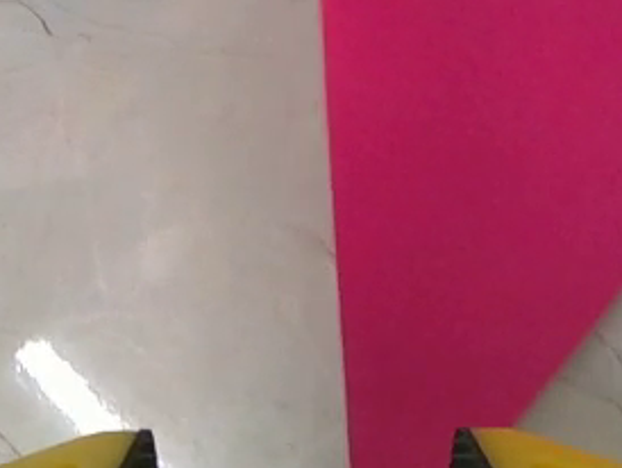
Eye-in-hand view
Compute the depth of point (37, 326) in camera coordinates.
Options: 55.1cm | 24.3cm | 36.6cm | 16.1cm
16.1cm
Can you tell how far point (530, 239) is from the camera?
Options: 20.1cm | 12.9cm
12.9cm
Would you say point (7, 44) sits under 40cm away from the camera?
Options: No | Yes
Yes
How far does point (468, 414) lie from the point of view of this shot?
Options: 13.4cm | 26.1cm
13.4cm
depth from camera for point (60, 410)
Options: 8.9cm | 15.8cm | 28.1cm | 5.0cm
15.8cm
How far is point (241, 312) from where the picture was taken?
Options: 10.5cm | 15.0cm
15.0cm
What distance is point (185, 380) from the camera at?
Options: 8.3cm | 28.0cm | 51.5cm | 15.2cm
15.2cm
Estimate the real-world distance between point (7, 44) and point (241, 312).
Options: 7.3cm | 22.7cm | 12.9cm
7.3cm
